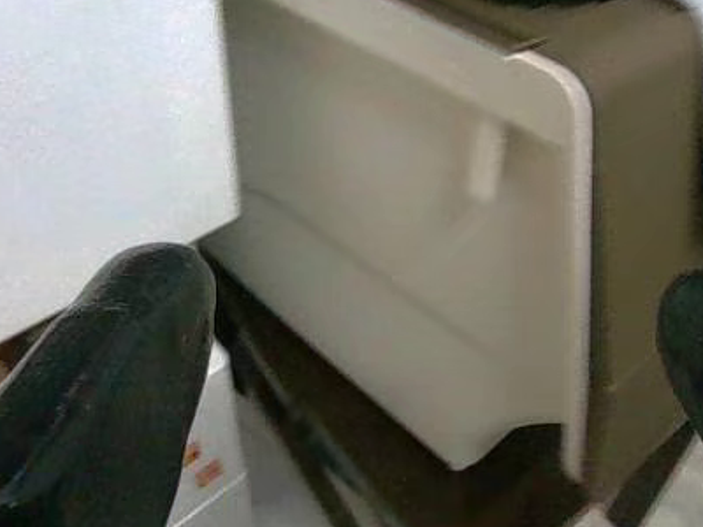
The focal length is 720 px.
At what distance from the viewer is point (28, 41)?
23.3 cm

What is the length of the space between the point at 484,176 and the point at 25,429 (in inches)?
7.63

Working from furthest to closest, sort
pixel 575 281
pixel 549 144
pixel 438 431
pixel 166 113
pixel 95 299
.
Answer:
1. pixel 438 431
2. pixel 166 113
3. pixel 575 281
4. pixel 549 144
5. pixel 95 299

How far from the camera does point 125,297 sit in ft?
0.267

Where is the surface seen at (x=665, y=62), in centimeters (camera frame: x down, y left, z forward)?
(-6.2, -9.8, 21.5)

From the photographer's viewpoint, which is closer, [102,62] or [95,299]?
[95,299]

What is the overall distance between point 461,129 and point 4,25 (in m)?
0.147

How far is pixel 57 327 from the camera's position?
0.253ft

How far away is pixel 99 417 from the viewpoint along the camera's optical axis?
0.067m

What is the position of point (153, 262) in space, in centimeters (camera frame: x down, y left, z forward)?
(0.0, 2.5, 9.3)

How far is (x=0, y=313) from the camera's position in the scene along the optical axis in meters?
0.301

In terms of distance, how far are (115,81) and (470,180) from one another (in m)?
0.127

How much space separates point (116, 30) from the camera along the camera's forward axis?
242 mm

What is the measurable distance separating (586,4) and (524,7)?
0.069 ft

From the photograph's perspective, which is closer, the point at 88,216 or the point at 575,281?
the point at 575,281

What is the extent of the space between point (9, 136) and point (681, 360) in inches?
9.12

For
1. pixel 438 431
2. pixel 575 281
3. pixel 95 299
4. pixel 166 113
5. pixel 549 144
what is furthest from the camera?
pixel 438 431

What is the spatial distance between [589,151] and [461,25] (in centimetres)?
5.5

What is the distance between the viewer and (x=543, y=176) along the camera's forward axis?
223 millimetres

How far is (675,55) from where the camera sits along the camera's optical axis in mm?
217

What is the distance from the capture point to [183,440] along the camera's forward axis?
0.304ft

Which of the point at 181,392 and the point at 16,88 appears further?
the point at 16,88

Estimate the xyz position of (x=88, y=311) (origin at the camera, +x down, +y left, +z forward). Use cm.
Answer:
(0.5, 2.8, 7.8)
